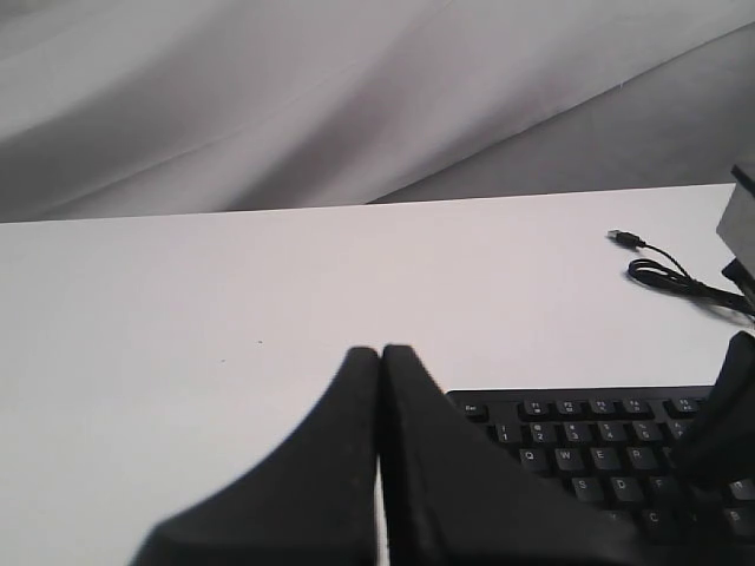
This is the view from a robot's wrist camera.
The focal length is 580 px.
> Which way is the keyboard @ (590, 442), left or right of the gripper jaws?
Pretty sure it's right.
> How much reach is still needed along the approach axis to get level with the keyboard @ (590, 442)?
16.9 cm more.
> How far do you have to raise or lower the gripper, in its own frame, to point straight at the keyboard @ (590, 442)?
Shift 14.0 cm down.
